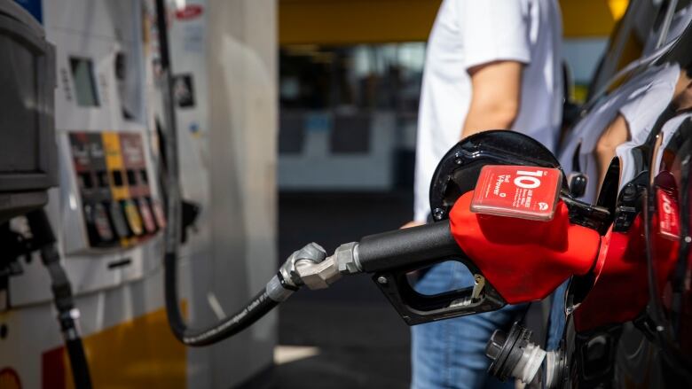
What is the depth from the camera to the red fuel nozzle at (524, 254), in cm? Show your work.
Opposite edges: (452, 235), (600, 235)
Real span across the view: about 18.4 cm
Apparent span = 600 - 452 = 148 px
Focal length: about 880 px
Depth = focal length * real span / apparent span = 880 * 18.4 / 148 = 109.4 cm
